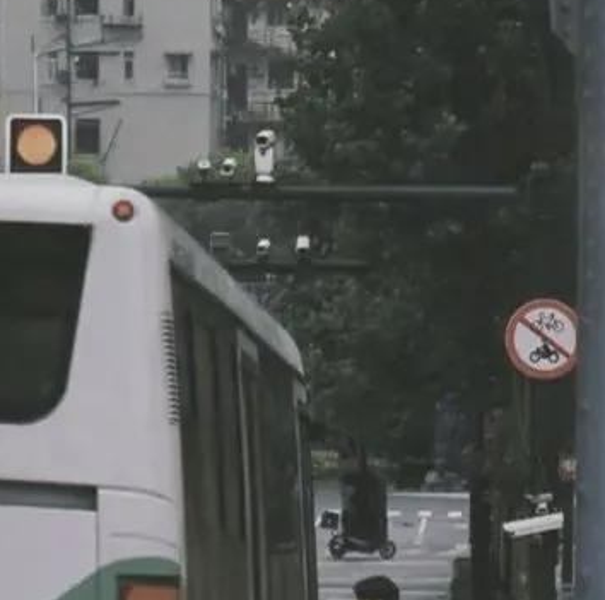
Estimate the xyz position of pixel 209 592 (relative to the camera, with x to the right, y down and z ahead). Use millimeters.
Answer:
(-322, 1010, 14226)

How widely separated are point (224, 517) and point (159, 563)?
6.06ft

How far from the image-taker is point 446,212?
49872 millimetres

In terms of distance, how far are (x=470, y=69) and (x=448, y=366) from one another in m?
3.75

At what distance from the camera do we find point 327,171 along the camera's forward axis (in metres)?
52.6

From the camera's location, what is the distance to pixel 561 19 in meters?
17.7

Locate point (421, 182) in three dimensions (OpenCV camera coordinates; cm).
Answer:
(147, -146, 5102)

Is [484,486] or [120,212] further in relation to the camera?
[484,486]

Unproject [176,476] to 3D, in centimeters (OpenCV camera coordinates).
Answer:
(-40, 57, 1327)

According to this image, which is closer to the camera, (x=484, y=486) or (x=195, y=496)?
(x=195, y=496)

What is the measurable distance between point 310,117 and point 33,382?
39779mm

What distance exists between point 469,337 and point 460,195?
16837mm

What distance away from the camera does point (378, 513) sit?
66.2ft

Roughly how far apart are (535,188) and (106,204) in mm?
12720

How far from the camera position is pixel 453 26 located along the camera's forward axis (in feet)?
170

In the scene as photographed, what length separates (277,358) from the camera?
729 inches

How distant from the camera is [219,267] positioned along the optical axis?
1519cm

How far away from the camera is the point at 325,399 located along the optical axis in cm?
5424

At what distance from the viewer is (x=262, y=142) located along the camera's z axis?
4263 cm

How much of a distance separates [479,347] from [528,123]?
2920 millimetres
